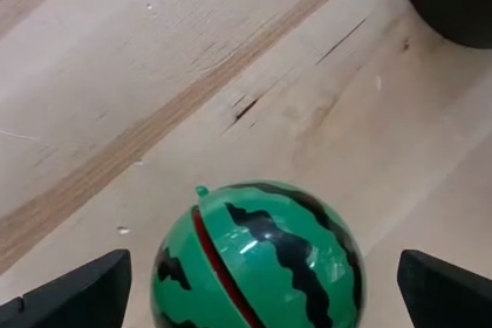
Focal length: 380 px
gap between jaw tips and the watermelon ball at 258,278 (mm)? 24 millimetres
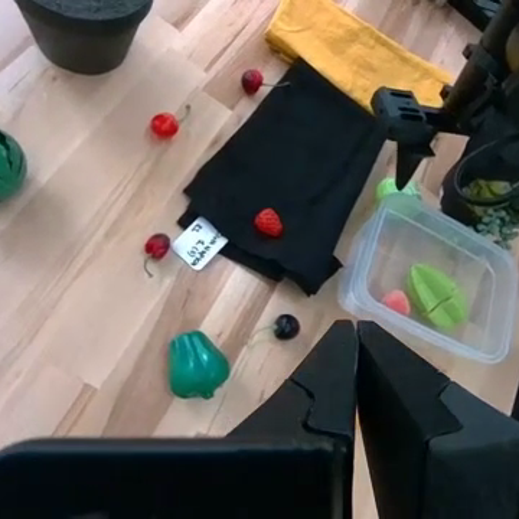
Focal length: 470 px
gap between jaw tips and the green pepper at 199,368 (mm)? 297 millimetres
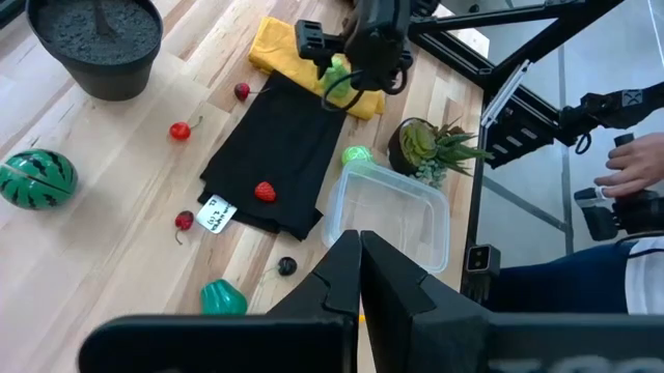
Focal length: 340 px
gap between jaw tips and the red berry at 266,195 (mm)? 358 millimetres
